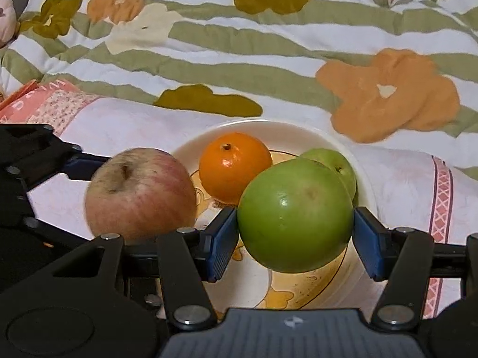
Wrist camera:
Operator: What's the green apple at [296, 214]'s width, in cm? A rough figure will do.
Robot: 4 cm
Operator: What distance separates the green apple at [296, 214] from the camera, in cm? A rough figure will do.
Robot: 12 cm
